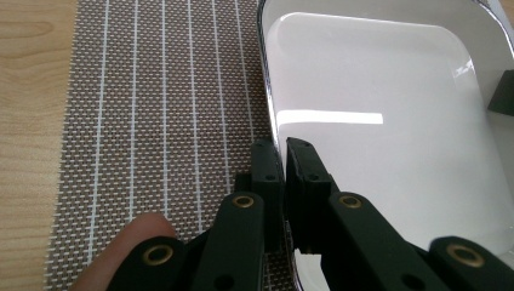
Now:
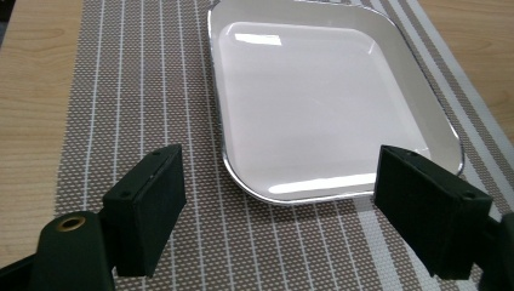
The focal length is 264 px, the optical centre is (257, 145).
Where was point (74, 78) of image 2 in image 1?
[69, 105]
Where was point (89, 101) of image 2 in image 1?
[91, 143]
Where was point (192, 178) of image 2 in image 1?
hidden
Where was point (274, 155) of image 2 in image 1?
hidden
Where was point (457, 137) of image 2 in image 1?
out of view
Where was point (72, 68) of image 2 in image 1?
[65, 88]
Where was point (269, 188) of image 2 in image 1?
hidden
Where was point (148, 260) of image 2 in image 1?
on the gripper
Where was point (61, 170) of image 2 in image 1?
[52, 255]
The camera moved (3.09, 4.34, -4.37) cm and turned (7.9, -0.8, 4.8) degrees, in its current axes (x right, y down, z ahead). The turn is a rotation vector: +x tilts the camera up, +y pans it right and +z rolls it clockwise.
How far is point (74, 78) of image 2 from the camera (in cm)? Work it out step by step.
In image 1: (69, 105)
Lens distortion: small
With the camera's turn undone = (69, 105) rotated by (-7.9, 0.8, -4.8) degrees = (75, 157)
Shift in y = 157 - 78 = 79 px
Pixels from centre = 157 - 145 = 12 px
Depth = (focal length × move down - pixels from centre × move ahead) / shift = (264 × 4.34 - 12 × (-4.37)) / 79 = (1145.76 - (-52.44)) / 79 = 1198.2 / 79 = 15.2 cm
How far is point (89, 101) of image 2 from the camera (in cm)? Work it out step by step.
In image 1: (91, 143)
Lens distortion: small
With the camera's turn undone = (91, 143) rotated by (-7.9, 0.8, -4.8) degrees = (96, 193)
Shift in y = 193 - 101 = 92 px
Pixels from centre = 193 - 145 = 48 px
Depth = (focal length × move down - pixels from centre × move ahead) / shift = (264 × 4.34 - 48 × (-4.37)) / 92 = (1145.76 - (-209.76)) / 92 = 1355.52 / 92 = 14.7 cm
